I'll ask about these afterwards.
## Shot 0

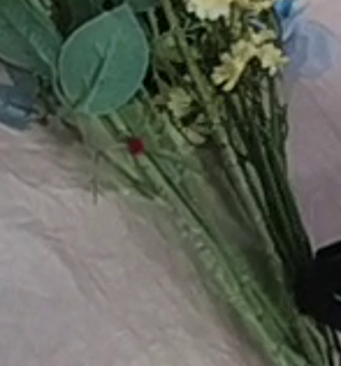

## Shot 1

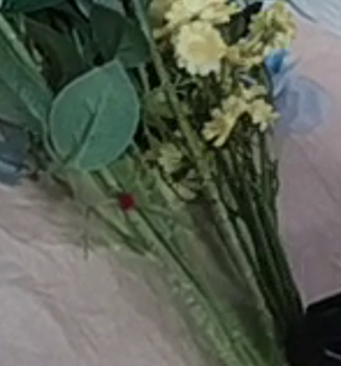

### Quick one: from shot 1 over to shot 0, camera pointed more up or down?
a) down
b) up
a

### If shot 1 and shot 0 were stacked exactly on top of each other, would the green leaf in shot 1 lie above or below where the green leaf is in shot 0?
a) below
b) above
a

